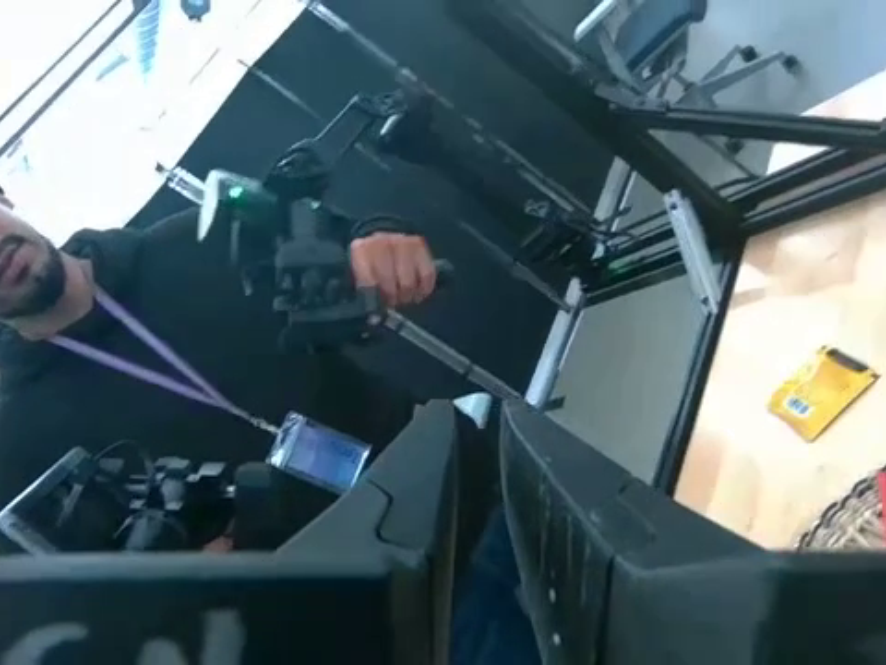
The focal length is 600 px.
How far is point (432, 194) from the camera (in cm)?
274.0
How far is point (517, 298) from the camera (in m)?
2.81
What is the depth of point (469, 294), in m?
2.70
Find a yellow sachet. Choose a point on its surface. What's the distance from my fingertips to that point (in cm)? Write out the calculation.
Where the fingertips would meet: at (478, 432), depth ≈ 10.9 cm
Yellow sachet: at (833, 379), depth ≈ 51.3 cm
Ahead = object depth − fingertip depth = 51.3 − 10.9 = 40.4 cm
Right of the fingertips ≈ 34.6 cm
Down from the fingertips ≈ 2.4 cm
Total distance = √(ahead² + right² + down²) = √(40.4² + 34.6² + 2.4²) = 53.2 cm
